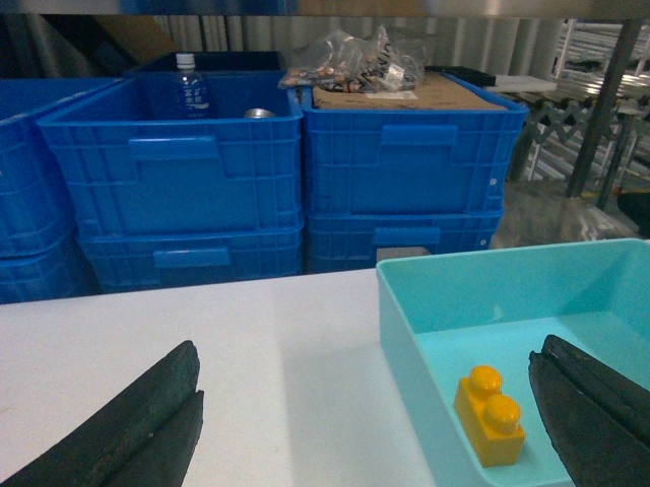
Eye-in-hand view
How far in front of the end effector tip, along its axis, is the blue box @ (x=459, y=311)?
29.0 cm
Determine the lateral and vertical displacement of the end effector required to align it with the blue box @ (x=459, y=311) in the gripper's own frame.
right 13.3 cm, then down 22.2 cm
